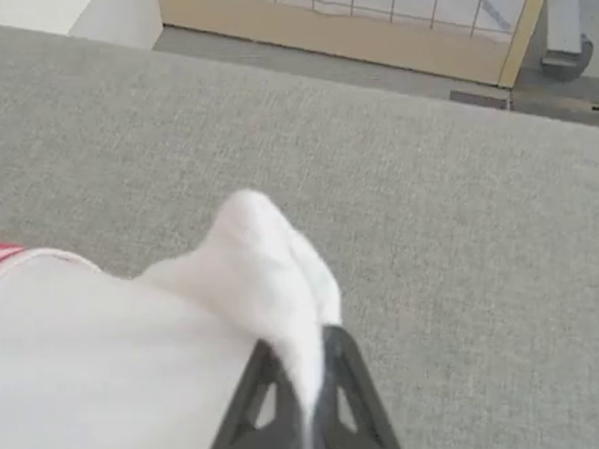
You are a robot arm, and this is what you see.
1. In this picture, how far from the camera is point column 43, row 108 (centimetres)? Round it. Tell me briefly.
Estimated at 32 centimetres.
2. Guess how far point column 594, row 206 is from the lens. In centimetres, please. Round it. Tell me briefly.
30 centimetres.
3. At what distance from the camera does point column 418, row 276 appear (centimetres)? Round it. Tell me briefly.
Depth: 27 centimetres.
